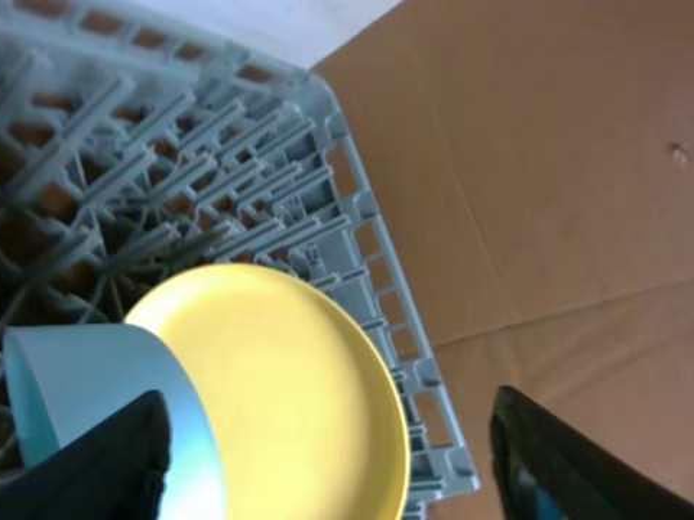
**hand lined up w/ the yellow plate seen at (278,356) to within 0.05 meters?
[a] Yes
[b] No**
b

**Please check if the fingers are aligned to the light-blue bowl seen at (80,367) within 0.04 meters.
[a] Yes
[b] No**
b

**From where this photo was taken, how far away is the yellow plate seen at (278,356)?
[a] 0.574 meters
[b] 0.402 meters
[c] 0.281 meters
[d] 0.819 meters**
c

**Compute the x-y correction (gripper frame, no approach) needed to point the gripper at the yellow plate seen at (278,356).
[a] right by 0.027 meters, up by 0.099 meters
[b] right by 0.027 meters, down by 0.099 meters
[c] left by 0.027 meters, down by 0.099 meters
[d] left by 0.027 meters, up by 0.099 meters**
c

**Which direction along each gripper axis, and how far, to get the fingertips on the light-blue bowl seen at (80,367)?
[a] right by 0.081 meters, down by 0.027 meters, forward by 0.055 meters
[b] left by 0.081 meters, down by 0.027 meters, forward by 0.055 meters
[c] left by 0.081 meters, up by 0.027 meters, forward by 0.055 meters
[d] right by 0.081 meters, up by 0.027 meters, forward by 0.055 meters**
b

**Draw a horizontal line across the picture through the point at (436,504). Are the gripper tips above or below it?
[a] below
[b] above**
b

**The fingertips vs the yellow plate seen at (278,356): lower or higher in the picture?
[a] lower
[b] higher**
a

